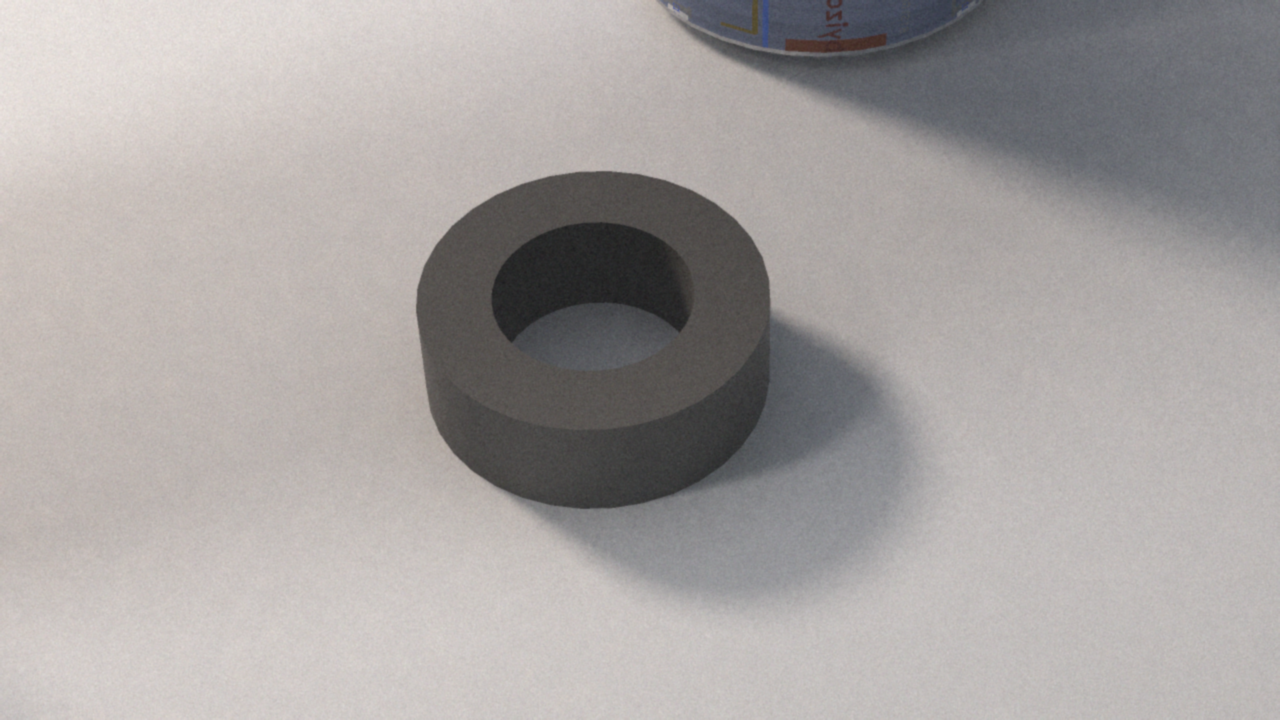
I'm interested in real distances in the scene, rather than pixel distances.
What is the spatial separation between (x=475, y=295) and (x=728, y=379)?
0.143 feet

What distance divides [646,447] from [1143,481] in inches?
3.08

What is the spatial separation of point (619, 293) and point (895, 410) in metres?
0.05

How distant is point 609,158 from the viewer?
0.46 metres

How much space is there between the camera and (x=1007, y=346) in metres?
0.42

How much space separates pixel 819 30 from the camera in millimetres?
461

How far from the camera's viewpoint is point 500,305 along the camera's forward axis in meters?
0.42

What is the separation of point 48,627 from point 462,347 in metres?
0.07

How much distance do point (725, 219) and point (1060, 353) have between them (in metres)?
0.06

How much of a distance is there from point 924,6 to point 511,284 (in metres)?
0.10

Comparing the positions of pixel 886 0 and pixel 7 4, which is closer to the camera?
pixel 886 0

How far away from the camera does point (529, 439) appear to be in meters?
0.39

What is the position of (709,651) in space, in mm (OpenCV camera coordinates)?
(10, 43, 385)

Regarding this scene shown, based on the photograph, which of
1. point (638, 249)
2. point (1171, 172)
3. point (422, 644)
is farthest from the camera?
point (1171, 172)

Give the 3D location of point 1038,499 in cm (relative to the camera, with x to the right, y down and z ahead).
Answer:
(6.2, 2.2, 40.2)

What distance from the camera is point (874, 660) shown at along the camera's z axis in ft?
1.26

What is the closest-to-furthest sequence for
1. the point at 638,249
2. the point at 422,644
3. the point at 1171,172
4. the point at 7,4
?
the point at 422,644 → the point at 638,249 → the point at 1171,172 → the point at 7,4

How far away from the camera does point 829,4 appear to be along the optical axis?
17.97 inches

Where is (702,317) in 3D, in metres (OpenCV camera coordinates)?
(0.010, -0.007, 0.404)

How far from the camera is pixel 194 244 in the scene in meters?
0.44

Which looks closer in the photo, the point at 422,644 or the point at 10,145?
the point at 422,644

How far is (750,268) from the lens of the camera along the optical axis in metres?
0.41

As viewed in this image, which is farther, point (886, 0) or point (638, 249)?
point (886, 0)
